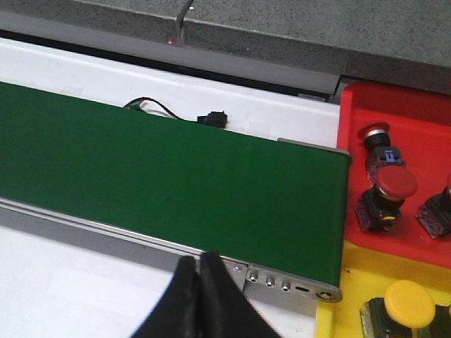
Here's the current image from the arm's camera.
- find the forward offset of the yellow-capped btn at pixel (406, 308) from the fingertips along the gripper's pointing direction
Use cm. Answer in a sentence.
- The yellow-capped btn at pixel (406, 308) lies ahead of the gripper tips, along the gripper axis, by 15.5 centimetres.
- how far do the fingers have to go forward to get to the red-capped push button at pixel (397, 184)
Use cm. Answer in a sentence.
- To be level with the red-capped push button at pixel (397, 184), the gripper must still advance 25.5 centimetres.
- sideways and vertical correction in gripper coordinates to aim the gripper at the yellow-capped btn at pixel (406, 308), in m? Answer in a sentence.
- The in-plane displacement from the gripper axis to the yellow-capped btn at pixel (406, 308) amounts to 0.161 metres right and 0.132 metres down.
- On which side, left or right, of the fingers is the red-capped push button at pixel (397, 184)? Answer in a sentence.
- To grasp the red-capped push button at pixel (397, 184), the jaws have to slide right.
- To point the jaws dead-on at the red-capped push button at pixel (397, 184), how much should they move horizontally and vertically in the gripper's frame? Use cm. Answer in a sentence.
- Aligning the claw with the red-capped push button at pixel (397, 184) in the gripper's frame takes 18.9 centimetres right and 6.7 centimetres down.
